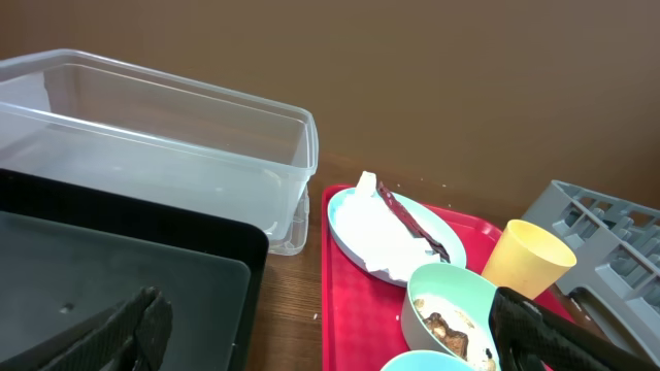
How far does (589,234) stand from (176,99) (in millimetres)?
582

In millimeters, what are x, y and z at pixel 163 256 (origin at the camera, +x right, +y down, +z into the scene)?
(-154, 64, 307)

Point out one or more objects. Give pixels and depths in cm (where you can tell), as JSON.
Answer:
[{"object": "plate", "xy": [336, 213], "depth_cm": 42.5}, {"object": "cup", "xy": [526, 257], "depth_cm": 35.1}, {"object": "clear tub", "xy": [155, 134]}, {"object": "black tray", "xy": [113, 269], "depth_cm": 27.9}]

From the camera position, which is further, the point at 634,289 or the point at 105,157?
the point at 634,289

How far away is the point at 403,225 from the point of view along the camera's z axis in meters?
0.42

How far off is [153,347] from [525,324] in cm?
9.3

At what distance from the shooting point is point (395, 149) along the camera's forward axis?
633 mm

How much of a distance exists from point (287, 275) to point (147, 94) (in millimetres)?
302

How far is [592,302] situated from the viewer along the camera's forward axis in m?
0.42

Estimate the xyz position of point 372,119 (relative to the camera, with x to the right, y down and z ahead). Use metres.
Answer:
(0.075, -0.121, 0.601)

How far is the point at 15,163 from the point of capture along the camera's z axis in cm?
29.7

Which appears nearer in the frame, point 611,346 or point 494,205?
point 611,346

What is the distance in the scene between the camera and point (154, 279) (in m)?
0.28

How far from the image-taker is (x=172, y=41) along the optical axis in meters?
0.52

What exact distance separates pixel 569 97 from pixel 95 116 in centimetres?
76.4

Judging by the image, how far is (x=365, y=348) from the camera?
287 millimetres

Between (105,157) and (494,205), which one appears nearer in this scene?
(105,157)

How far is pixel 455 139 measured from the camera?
2.059 feet
